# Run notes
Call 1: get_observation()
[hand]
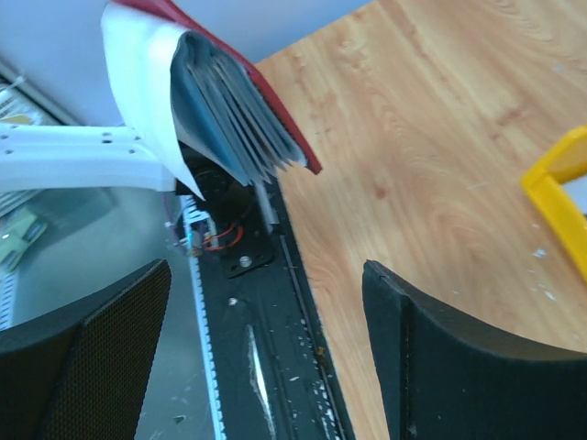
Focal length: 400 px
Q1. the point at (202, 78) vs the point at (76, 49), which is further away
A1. The point at (76, 49).

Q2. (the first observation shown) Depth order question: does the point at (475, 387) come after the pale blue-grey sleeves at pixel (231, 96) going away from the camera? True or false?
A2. False.

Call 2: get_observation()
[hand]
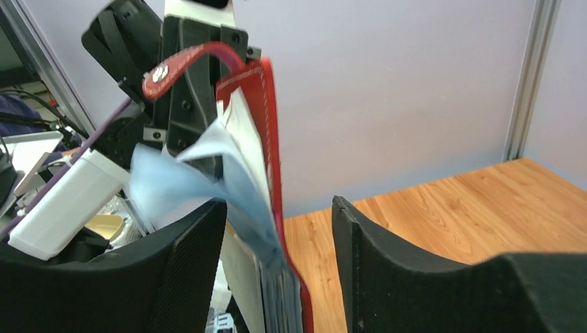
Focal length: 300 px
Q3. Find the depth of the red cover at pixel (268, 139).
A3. 11.1 centimetres.

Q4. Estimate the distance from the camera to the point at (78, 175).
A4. 31.5 centimetres.

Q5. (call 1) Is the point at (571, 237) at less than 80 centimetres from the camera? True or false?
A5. True.

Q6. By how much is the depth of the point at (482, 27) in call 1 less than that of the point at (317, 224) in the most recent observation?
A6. 22.4 centimetres.

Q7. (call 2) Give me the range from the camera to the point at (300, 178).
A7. 77.9 centimetres.

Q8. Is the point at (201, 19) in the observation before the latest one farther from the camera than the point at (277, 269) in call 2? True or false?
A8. True.

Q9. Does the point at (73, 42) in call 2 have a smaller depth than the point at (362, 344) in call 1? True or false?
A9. False.

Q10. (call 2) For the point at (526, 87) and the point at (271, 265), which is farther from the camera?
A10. The point at (526, 87).

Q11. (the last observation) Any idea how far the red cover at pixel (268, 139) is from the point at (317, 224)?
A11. 66.7 centimetres.

